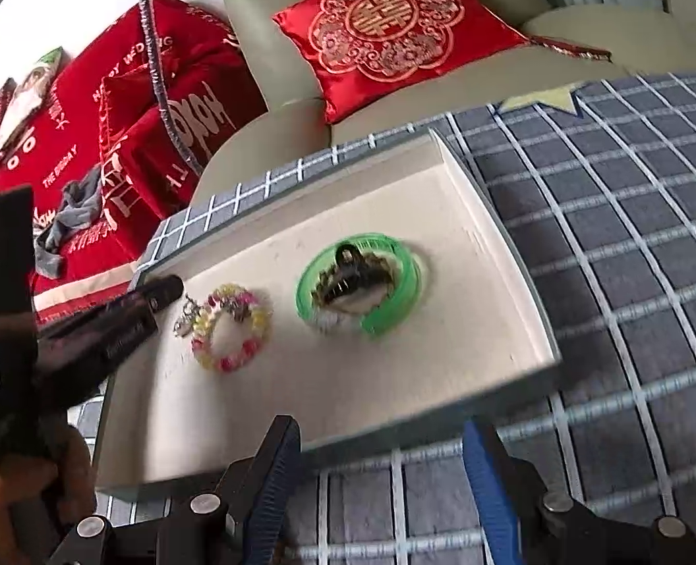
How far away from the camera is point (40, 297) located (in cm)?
108.8

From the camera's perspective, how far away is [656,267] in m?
0.174

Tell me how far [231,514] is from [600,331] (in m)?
0.180

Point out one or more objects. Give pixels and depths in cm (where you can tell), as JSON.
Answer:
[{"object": "shallow cream tray", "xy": [495, 349], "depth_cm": 19.0}, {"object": "cloth", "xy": [687, 302], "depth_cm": 15.4}, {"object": "green bangle", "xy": [364, 290]}, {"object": "pink-and-yellow bead bracelet", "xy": [231, 329]}]

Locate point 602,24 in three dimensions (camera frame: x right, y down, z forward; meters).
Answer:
(0.447, -0.494, 0.524)

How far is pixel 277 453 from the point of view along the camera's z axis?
94mm

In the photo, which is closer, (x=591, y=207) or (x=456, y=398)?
(x=456, y=398)

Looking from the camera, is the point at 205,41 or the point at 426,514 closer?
the point at 426,514

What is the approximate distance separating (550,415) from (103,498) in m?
0.324

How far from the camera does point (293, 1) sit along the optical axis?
32.58 inches

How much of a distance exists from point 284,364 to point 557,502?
0.194 m

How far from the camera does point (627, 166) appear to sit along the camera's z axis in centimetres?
22.7

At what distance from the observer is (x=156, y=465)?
23.9cm

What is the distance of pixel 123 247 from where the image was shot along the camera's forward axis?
0.863m

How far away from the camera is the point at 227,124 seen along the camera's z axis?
1107 mm

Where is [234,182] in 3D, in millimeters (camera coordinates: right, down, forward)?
(-173, -155, 593)

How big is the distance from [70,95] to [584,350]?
1.810 metres

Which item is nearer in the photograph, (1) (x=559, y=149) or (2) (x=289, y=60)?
(1) (x=559, y=149)
